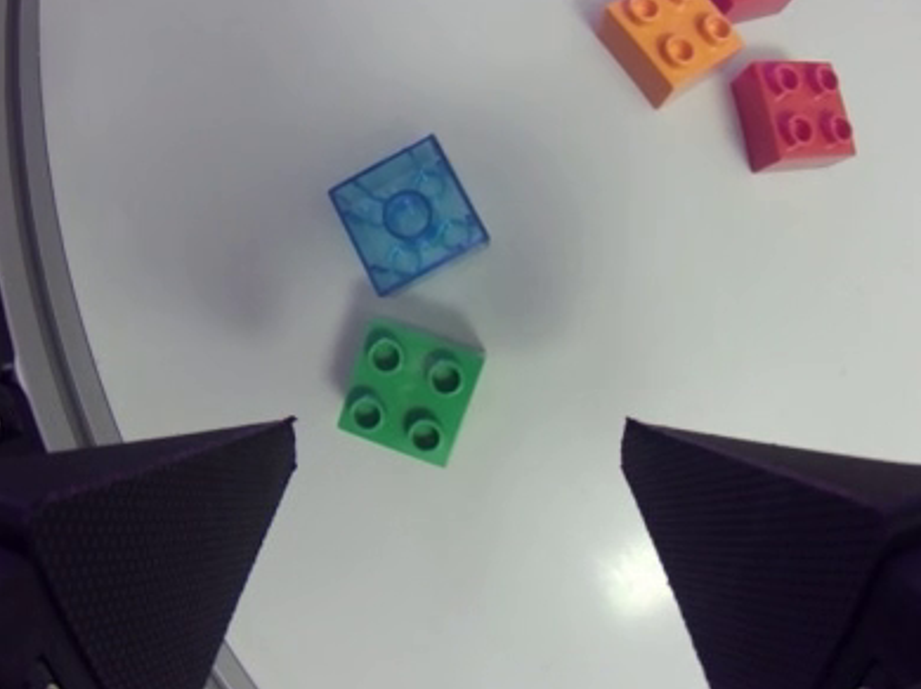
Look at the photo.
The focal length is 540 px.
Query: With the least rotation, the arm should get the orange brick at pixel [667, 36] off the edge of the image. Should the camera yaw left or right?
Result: left
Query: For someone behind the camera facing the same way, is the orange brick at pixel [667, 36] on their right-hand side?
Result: yes
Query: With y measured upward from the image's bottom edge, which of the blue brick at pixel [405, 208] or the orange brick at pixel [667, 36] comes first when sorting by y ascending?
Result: the blue brick
